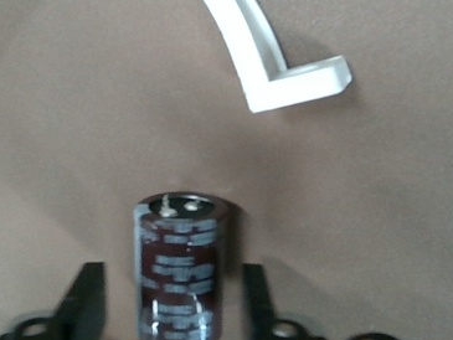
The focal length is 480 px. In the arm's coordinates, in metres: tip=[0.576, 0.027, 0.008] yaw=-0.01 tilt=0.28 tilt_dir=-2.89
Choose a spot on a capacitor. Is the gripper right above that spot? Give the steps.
Capacitor: pixel (183, 274)
Spot straight below the gripper: (171, 306)
Gap right in the picture ~ 0.009 m
Gap up in the picture ~ 0.019 m
Picture right, in the arm's axes = (cos(yaw), sin(yaw)) = (cos(-0.01), sin(-0.01)) = (1.000, -0.010)
Picture up, in the arm's axes = (-sin(yaw), cos(yaw)) = (0.010, 1.000)
Move = gap right * picture right + gap up * picture up = 0.009 * (1.000, -0.010) + 0.019 * (0.010, 1.000) = (0.009, 0.019) m
Goal = tip + move = (0.576, 0.027) + (0.009, 0.019) = (0.585, 0.046) m
Distance to move = sqrt(0.009**2 + 0.019**2) = 0.021 m
Lined up (within 0.02 m)? 0.021 >= 0.02, so no
